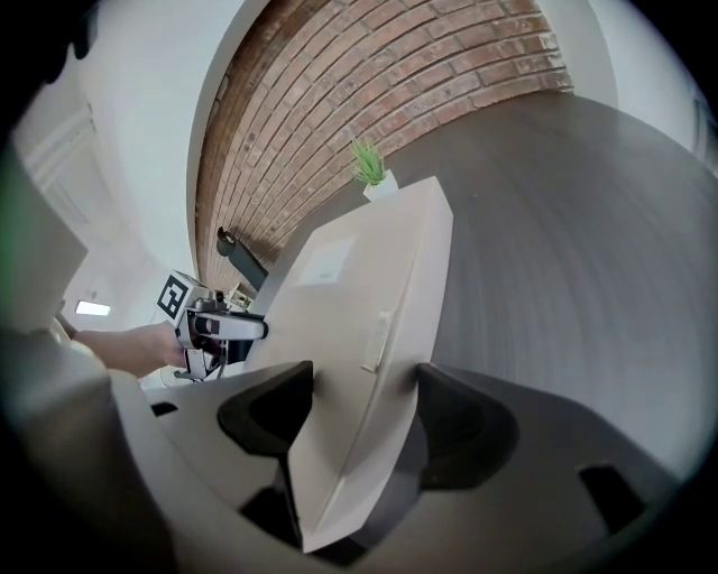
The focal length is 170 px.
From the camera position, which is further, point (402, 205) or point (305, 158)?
point (305, 158)

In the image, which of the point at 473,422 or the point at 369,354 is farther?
the point at 369,354

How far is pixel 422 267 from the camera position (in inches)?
4.15

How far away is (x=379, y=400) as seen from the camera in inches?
2.86

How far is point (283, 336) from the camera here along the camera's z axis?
0.440 ft

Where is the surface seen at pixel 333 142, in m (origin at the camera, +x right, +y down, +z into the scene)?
(-0.111, -0.512, 0.515)

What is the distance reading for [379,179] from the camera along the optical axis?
0.890 feet

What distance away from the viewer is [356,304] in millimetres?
108

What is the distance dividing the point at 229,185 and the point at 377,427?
3.984ft

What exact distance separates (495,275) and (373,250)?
0.362 ft

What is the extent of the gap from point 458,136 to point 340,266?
437 mm

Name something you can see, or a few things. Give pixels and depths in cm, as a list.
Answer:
- folder [336, 304]: 11.7 cm

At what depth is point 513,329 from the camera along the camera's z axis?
9.8cm

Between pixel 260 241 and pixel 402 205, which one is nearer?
pixel 402 205

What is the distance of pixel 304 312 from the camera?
13.2cm

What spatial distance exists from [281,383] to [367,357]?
4.5 cm

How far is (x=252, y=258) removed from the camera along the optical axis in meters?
1.020

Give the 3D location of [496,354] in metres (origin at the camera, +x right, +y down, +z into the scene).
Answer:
(0.096, 0.053, 0.099)
